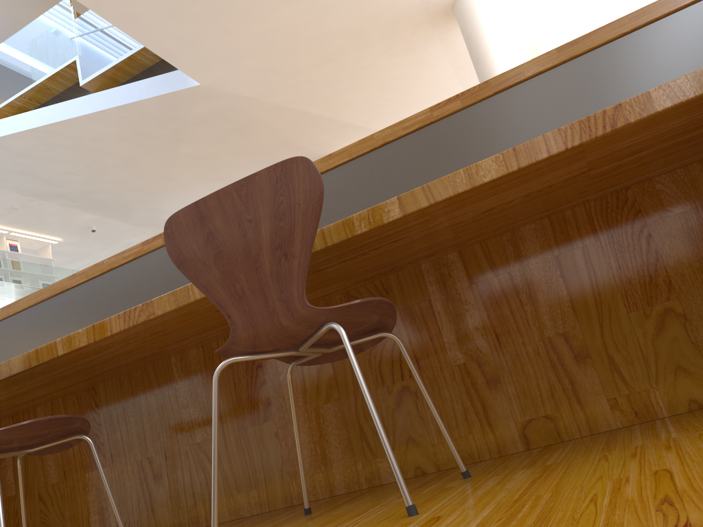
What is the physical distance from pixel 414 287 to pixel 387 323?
38 centimetres

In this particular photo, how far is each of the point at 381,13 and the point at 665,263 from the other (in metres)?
4.14

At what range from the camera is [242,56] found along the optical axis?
533cm

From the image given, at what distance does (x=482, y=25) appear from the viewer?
482 centimetres

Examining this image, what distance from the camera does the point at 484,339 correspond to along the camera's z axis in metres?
1.64

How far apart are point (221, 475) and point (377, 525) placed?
108cm

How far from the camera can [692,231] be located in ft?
4.83

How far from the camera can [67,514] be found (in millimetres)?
2174

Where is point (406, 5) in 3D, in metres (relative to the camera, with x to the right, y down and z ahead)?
(0.45, -2.11, 4.98)

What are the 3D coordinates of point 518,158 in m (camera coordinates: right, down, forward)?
(0.34, -0.21, 1.22)

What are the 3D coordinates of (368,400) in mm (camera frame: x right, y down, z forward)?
(30, 240, 1068)

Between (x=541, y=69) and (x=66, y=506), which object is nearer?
(x=541, y=69)

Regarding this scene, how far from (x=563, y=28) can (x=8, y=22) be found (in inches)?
302

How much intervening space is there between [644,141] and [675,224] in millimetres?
341

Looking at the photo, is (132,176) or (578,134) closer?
(578,134)

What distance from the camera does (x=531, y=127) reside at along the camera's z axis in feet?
5.65

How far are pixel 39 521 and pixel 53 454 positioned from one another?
24 cm

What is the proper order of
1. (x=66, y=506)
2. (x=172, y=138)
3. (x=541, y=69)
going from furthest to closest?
(x=172, y=138)
(x=66, y=506)
(x=541, y=69)

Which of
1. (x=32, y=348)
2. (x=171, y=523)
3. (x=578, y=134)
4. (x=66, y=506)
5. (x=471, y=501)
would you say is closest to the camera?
(x=471, y=501)

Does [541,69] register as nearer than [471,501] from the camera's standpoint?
No

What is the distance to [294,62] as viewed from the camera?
5.56 meters

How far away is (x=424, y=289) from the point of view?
1736mm

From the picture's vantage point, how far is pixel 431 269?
5.70ft
